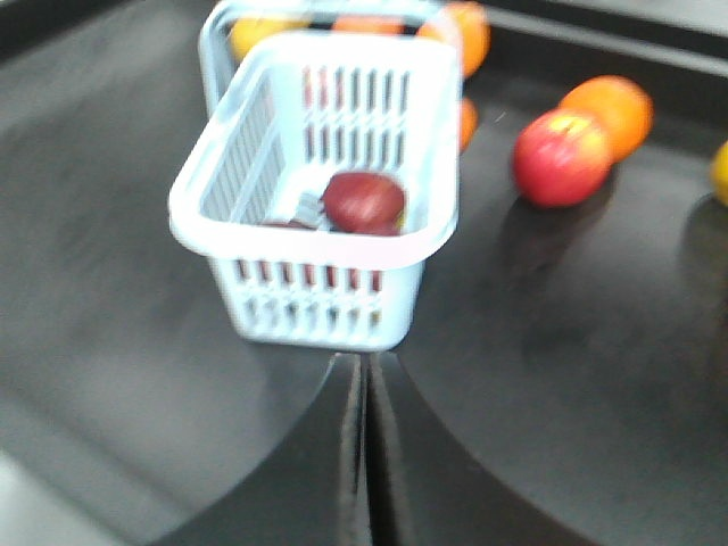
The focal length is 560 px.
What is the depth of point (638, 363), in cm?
47.5
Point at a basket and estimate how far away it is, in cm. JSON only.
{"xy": [378, 110], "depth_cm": 58.1}
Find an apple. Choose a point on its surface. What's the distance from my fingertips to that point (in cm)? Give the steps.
Where the fingertips would meet: pixel (363, 395), depth ≈ 12.0 cm
Apple: pixel (562, 156), depth ≈ 55.6 cm
Forward = object depth - fingertip depth = 55.6 - 12.0 = 43.6 cm
Right of the fingertips ≈ 19.5 cm
Down from the fingertips ≈ -12.7 cm
Distance = √(forward² + right² + down²) = √(43.6² + 19.5² + (-12.7)²) = 49.4 cm
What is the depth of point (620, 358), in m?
0.479
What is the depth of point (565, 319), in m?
0.508
